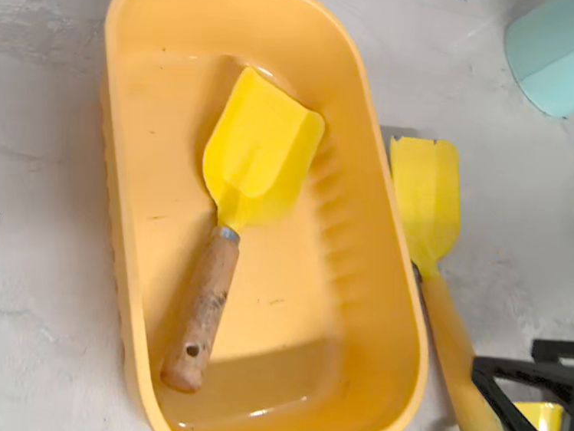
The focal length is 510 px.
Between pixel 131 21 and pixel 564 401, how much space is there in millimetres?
294

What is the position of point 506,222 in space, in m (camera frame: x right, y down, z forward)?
(0.186, 0.005, 0.474)

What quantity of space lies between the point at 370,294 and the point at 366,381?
0.048 metres

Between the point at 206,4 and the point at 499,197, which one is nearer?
the point at 206,4

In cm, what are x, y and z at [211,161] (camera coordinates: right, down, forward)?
(-4.9, -3.1, 31.4)

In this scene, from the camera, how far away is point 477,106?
502mm

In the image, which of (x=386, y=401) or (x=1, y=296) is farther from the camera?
(x=386, y=401)

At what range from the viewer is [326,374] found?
327 millimetres

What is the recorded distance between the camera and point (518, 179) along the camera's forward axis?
502 millimetres

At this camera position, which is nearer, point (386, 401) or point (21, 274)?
point (21, 274)

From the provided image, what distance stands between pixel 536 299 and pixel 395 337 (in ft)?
0.708

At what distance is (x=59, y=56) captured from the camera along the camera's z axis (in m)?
0.292

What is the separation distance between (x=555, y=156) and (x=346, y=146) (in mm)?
307

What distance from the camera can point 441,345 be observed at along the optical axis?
0.376m

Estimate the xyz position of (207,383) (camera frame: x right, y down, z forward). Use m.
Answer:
(-0.046, 0.087, 0.285)

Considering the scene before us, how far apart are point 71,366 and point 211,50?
0.206 m

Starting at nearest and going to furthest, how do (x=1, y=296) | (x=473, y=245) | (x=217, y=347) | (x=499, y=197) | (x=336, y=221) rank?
1. (x=1, y=296)
2. (x=217, y=347)
3. (x=336, y=221)
4. (x=473, y=245)
5. (x=499, y=197)

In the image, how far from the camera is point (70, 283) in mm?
263

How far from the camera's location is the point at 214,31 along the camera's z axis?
0.327 metres

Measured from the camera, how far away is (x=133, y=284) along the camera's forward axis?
220 mm

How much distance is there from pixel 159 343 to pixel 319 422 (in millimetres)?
100

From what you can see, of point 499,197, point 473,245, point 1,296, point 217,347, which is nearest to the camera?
point 1,296

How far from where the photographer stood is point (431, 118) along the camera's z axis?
464 millimetres
